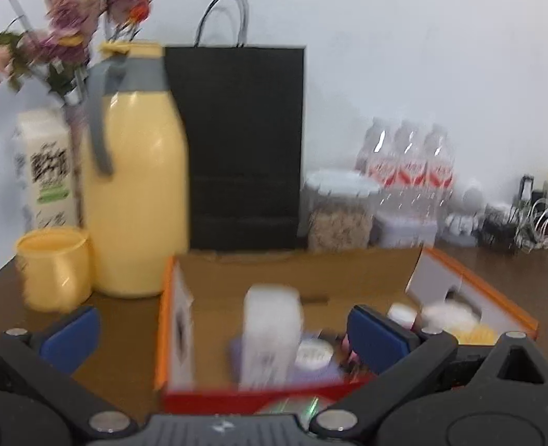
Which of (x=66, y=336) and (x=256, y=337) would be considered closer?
(x=66, y=336)

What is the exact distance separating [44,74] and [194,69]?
235mm

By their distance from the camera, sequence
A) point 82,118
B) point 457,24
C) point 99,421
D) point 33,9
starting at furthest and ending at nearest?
point 457,24, point 33,9, point 82,118, point 99,421

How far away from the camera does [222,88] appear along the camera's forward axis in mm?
548

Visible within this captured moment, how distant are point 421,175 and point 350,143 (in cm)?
14.7

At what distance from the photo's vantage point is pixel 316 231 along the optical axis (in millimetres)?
608

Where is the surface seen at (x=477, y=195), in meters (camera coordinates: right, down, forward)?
(0.406, -0.050, 0.694)

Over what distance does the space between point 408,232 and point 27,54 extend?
66.7 cm

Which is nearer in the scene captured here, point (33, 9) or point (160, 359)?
point (160, 359)

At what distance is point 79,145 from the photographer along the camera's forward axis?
50.9 centimetres

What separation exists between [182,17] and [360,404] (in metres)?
0.684

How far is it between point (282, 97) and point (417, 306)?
0.348m

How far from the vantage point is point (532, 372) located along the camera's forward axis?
0.075 metres

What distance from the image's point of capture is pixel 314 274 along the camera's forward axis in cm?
47.0

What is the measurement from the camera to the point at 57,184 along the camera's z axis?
0.496 m

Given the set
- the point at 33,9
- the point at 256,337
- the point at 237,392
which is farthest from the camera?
the point at 33,9

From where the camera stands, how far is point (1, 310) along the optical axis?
1.254ft

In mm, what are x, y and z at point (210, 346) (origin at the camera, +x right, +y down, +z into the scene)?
(-62, 126, 380)

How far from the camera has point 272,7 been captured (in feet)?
2.016

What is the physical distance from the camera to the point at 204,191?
585 mm

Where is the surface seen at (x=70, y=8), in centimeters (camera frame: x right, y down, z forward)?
(-24.6, -26.9, 38.1)

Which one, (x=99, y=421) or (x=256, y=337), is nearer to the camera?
(x=99, y=421)

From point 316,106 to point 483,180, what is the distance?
0.411 meters
